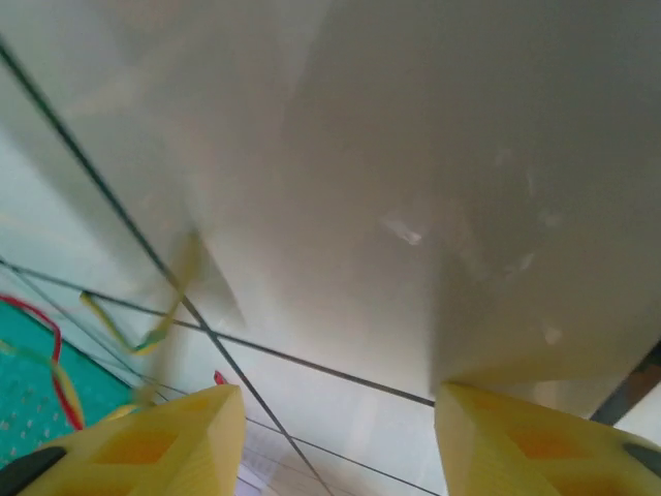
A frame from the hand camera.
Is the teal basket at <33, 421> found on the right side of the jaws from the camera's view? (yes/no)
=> no
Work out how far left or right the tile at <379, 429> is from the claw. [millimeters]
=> Maybe 14 millimeters right.
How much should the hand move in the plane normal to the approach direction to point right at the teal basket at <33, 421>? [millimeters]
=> It's 159 millimeters left and 103 millimeters down.
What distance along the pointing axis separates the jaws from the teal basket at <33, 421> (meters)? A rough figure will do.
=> 0.08 meters in the pointing direction.
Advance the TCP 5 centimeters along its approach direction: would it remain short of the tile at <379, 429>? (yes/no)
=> no
